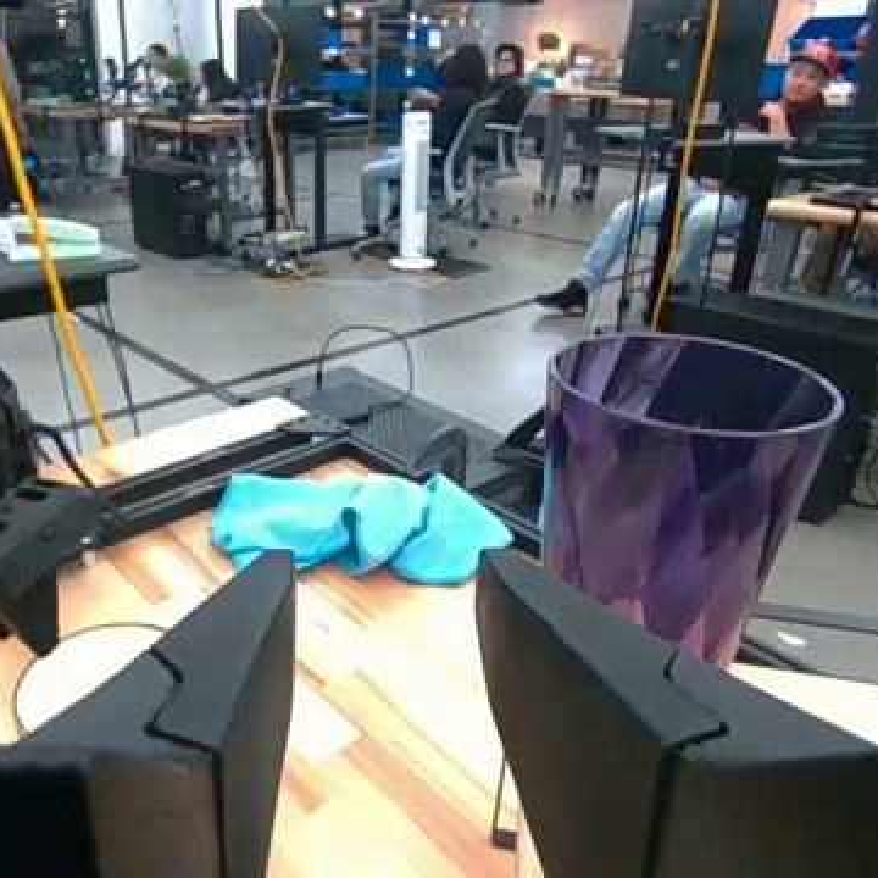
<question>Please find the distance between the purple tumbler and the gripper's fingertips. Report lengths in mm. A rough figure will do.</question>
<answer>173 mm.</answer>
